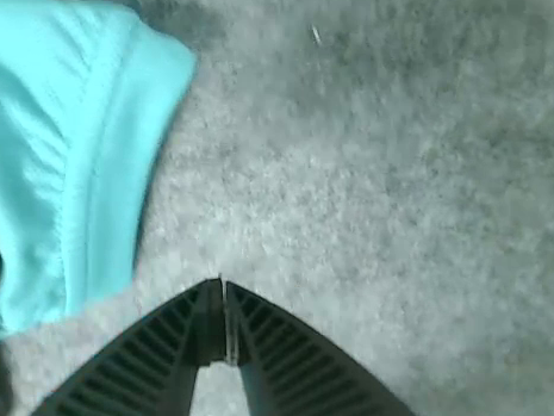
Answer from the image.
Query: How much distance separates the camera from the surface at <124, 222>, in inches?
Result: That's 6.7in.
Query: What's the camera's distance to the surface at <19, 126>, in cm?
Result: 13.7cm or so.
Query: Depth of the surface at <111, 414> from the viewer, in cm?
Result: Estimated at 8.6cm.
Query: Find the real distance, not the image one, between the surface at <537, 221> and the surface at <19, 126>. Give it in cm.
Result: It's about 16.8cm.
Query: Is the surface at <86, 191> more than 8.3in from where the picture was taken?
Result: No.
